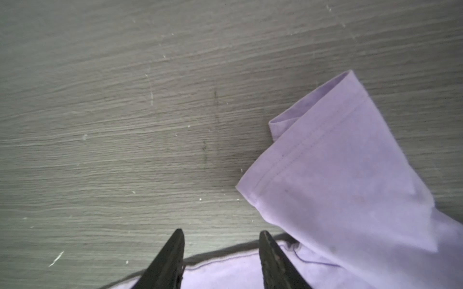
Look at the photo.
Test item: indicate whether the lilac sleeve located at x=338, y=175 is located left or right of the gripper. Right.
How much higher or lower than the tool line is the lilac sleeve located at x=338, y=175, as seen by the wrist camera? Up by 2.6 cm.
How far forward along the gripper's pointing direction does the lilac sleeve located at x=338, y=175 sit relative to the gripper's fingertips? 2.1 cm.
